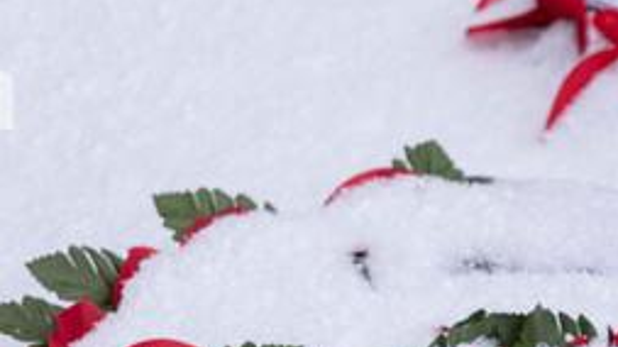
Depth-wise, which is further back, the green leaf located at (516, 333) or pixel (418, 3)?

pixel (418, 3)

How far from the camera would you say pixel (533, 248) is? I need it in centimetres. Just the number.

98.1

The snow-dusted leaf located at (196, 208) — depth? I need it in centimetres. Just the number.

97.0

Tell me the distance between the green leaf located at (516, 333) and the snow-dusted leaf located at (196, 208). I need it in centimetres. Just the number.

12.3

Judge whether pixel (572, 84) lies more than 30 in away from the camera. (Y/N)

Y

